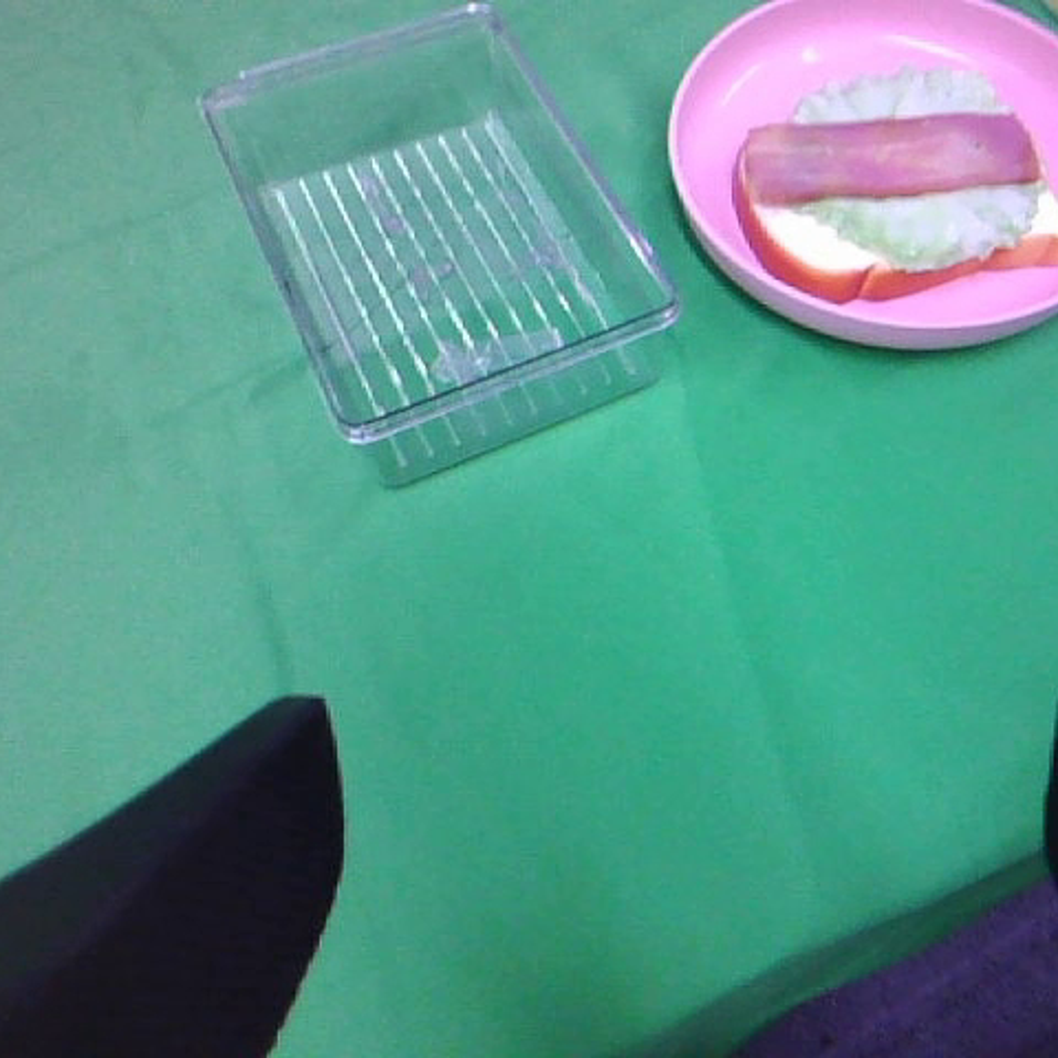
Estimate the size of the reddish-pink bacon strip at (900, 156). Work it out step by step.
True size ≈ 12.7 cm
Opposite edges: (745, 166), (1033, 149)
Size in pixels = √((1033 - 745)² + (166 - 149)²) = 289 px
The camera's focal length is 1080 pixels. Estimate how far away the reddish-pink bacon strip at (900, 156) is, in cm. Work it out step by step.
Depth = focal length · true size / size in pixels = 1080 · 12.7 / 289 = 47.5 cm
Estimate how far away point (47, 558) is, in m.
0.40
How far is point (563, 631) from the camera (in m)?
0.39
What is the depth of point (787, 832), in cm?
36.1
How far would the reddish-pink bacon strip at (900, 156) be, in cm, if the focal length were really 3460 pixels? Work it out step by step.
Depth = focal length · true size / size in pixels = 3460 · 12.7 / 289 = 152.0 cm
